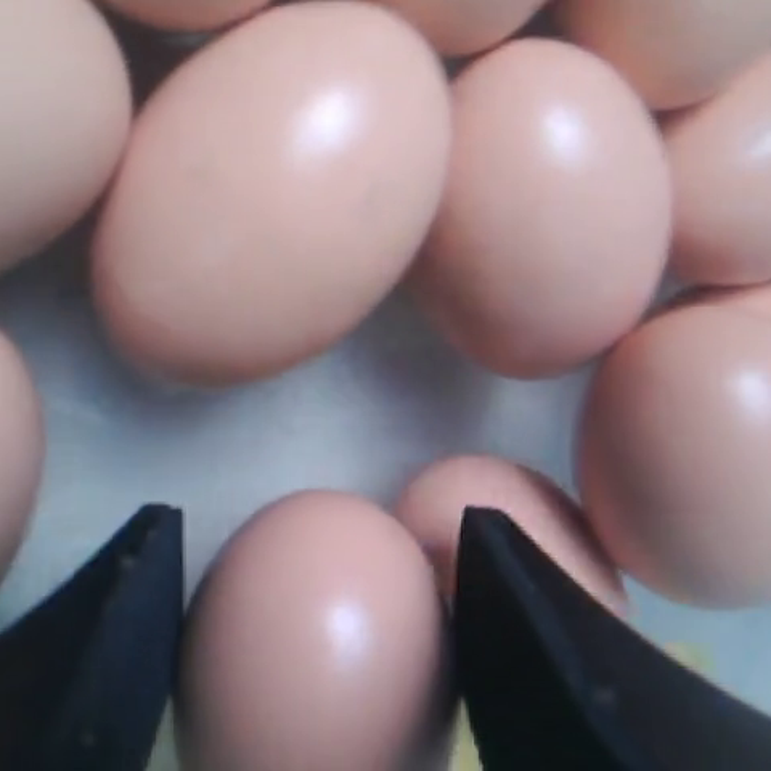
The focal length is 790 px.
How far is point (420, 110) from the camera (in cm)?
10.3
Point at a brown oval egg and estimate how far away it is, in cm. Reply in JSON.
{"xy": [315, 646], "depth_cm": 9.8}
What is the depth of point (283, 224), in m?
0.095
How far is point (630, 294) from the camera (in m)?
0.128
